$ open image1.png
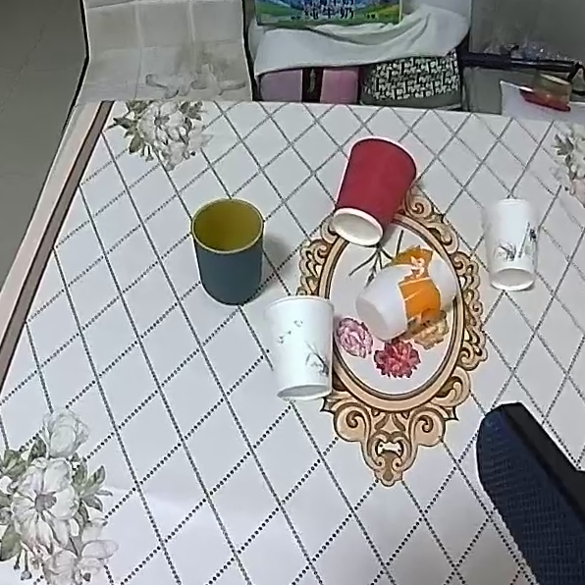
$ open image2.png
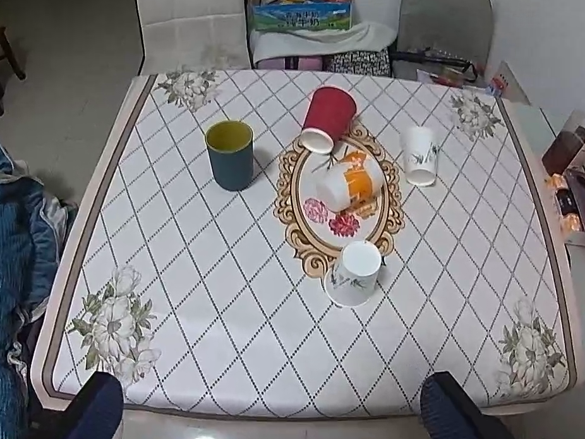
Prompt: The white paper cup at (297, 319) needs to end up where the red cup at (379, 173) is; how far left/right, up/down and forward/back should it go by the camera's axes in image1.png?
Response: right 10.9 centimetres, up 15.3 centimetres and forward 11.0 centimetres

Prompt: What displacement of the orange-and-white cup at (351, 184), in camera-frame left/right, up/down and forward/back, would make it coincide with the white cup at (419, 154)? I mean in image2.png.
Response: right 13.4 centimetres, up 6.7 centimetres and forward 4.2 centimetres

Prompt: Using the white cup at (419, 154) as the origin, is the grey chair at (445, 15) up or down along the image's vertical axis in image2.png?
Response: up

